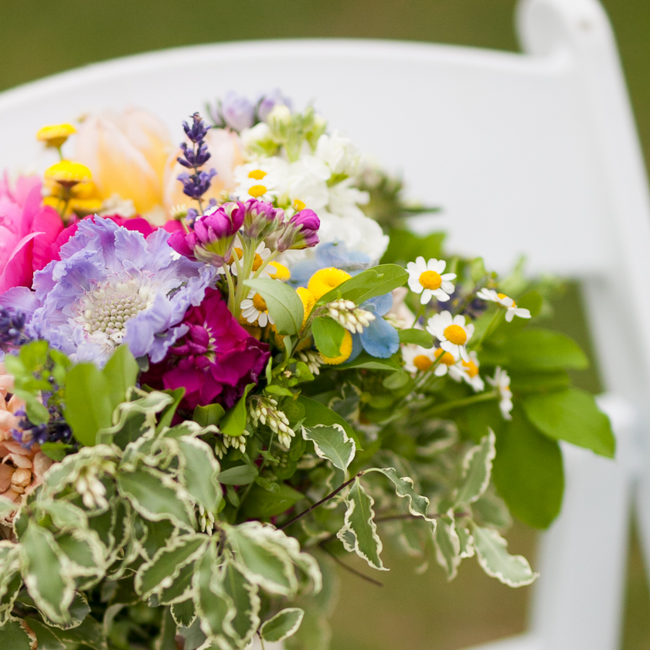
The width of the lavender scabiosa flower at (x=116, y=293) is 8.2 centimeters.
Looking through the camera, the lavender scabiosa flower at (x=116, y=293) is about 100.4 centimeters away.
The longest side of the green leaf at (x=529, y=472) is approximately 6.0 centimeters.
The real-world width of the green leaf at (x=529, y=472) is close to 3.5 centimeters.
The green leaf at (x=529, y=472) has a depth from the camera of 114.4 centimeters.
